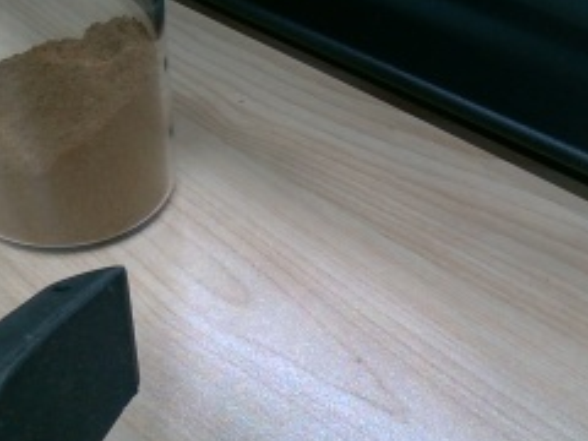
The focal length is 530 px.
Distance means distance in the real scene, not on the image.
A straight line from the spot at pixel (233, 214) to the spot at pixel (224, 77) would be 10 centimeters long.
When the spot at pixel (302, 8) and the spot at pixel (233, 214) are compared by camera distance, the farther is the spot at pixel (302, 8).
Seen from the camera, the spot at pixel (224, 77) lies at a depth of 28 centimeters.
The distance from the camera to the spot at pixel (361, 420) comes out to 16 centimeters.
